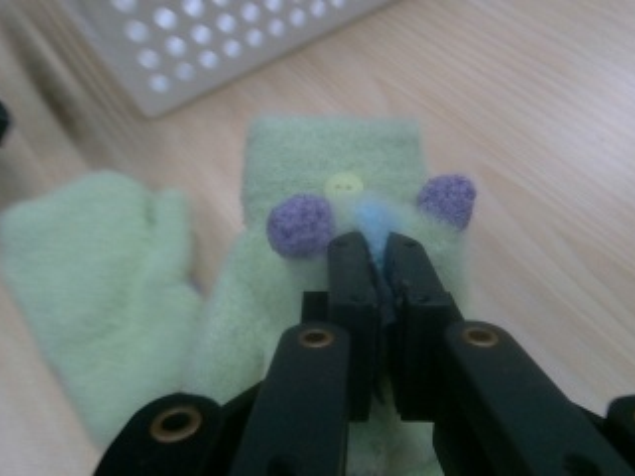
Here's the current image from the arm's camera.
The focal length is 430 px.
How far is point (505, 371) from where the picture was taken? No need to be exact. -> 6 cm
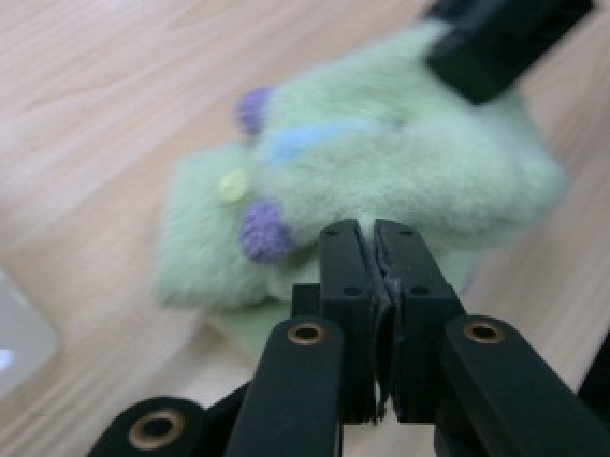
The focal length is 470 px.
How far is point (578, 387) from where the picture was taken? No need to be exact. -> 15 cm
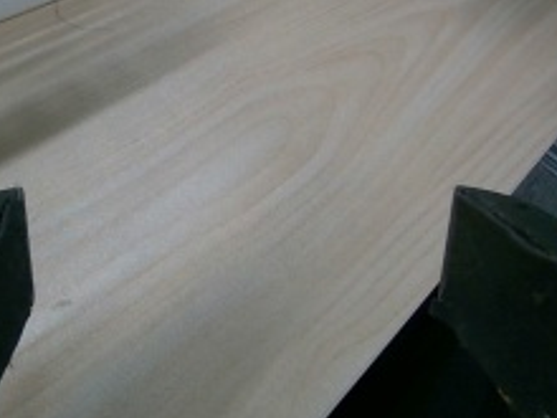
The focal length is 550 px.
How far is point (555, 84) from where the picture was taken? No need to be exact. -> 23 cm
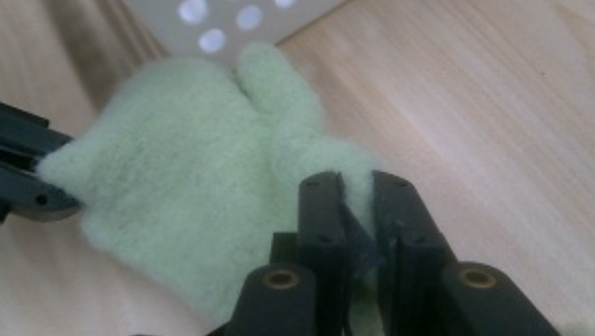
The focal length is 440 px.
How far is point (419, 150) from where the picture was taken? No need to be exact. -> 15 cm
